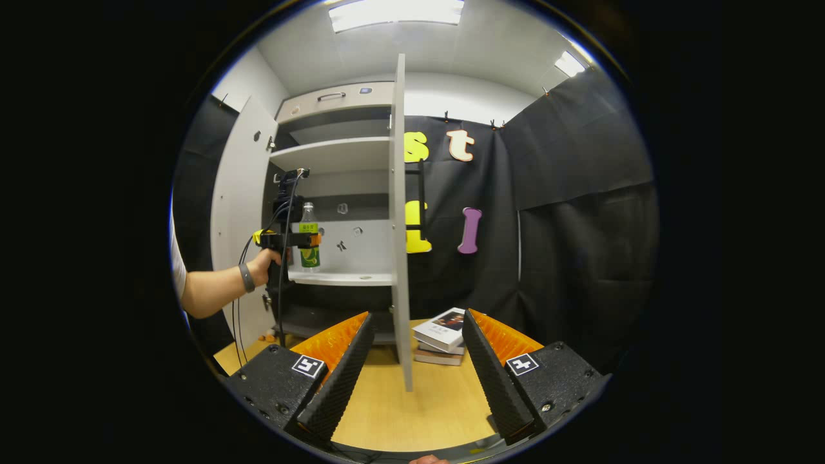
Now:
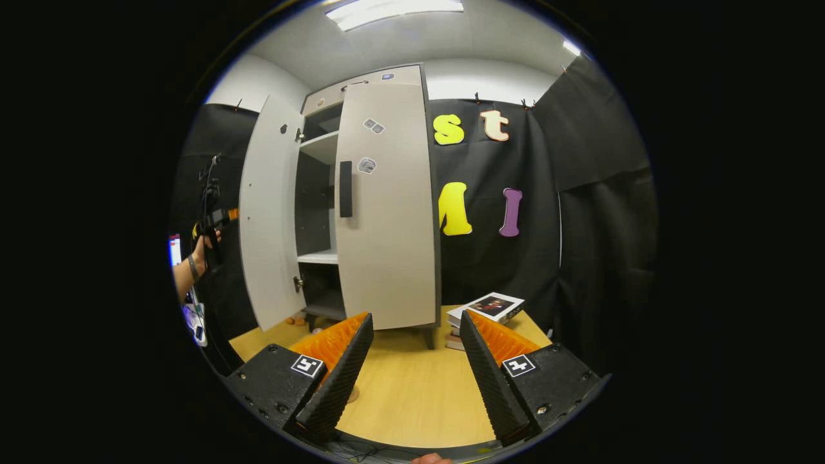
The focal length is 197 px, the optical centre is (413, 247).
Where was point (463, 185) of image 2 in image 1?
[423, 204]
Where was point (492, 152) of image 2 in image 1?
[455, 172]
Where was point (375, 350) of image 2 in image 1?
hidden
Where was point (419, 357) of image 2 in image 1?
[389, 371]
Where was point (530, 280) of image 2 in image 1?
[488, 294]
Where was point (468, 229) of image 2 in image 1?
[427, 247]
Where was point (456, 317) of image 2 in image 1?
[422, 332]
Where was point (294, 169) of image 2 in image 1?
[262, 182]
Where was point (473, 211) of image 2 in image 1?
[432, 229]
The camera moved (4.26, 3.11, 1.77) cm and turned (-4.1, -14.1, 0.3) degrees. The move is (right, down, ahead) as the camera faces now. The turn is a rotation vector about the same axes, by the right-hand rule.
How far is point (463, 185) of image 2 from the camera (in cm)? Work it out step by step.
In image 1: (423, 204)
Lens distortion: too large to triangulate
Depth by eye ≈ 93.2 cm
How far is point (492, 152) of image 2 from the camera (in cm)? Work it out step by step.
In image 1: (455, 172)
Lens distortion: too large to triangulate
Depth by eye ≈ 88.1 cm
